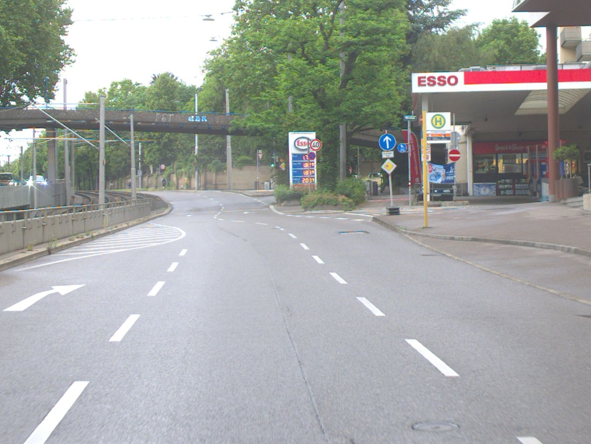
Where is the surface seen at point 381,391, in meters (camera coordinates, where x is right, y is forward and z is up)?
(0.66, 11.28, -1.30)

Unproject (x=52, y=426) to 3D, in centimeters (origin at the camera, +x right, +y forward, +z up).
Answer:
(-156, 936, -130)

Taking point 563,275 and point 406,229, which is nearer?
point 563,275

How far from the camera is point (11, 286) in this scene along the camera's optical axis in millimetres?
22299

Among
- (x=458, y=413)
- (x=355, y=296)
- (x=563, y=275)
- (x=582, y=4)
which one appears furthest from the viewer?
(x=582, y=4)

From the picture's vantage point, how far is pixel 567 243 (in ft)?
109

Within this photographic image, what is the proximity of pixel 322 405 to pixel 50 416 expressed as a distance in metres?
1.91

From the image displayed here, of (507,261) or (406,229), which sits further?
(406,229)

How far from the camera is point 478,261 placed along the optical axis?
100 ft

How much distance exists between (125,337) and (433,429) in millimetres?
5942

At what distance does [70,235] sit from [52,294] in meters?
18.9

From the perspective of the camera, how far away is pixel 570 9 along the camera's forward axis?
1982 inches

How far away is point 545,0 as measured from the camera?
159 feet

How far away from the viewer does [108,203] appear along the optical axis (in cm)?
4988

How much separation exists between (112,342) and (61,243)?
1890cm

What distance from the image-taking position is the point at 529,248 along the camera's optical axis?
33.9m

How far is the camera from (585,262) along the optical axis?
94.0ft

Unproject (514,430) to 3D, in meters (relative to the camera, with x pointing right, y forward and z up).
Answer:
(1.41, 9.44, -1.34)

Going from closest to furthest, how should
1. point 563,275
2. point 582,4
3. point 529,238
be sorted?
point 563,275 < point 529,238 < point 582,4

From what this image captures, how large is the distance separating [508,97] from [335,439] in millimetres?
69070

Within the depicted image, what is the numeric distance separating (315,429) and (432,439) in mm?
763

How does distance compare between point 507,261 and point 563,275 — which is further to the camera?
point 507,261

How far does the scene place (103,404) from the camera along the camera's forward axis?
1047 centimetres
